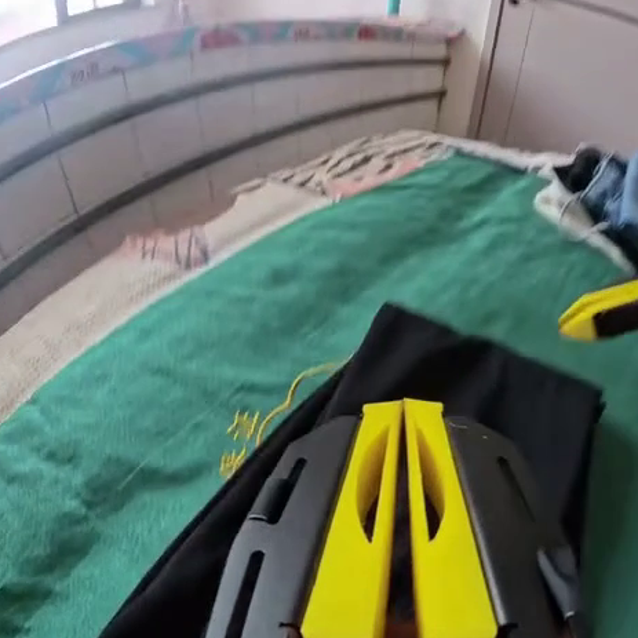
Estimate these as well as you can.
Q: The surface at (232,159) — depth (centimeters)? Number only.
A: 166.3
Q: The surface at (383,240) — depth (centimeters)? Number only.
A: 68.9
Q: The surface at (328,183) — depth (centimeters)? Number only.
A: 93.7
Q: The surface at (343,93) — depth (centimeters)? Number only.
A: 200.7
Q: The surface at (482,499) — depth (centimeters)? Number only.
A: 7.5
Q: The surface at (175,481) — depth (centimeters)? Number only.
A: 37.7
